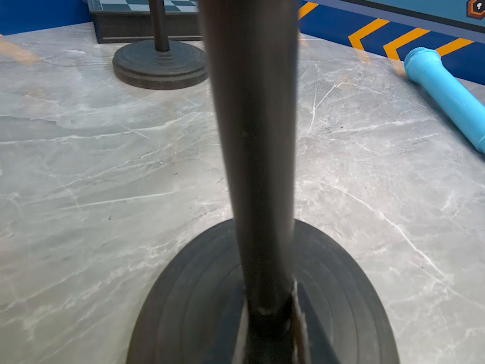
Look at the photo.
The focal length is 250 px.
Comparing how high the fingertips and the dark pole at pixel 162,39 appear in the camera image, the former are lower.
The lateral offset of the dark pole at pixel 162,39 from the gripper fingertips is 13 cm left.
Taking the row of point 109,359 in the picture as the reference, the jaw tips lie above it.
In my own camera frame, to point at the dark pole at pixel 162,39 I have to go up.
